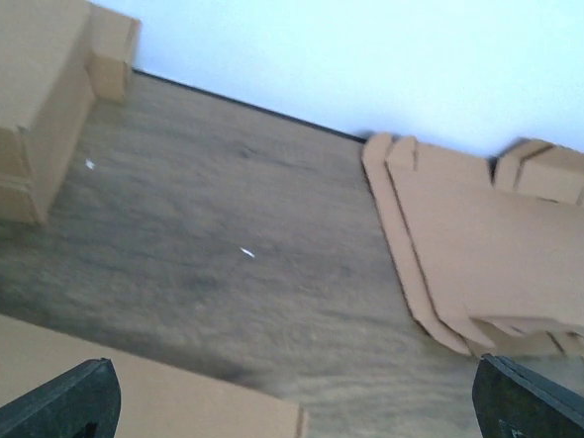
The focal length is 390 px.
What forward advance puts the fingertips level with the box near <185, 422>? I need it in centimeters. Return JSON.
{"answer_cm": 10.3}
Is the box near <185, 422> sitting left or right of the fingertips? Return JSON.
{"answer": "left"}
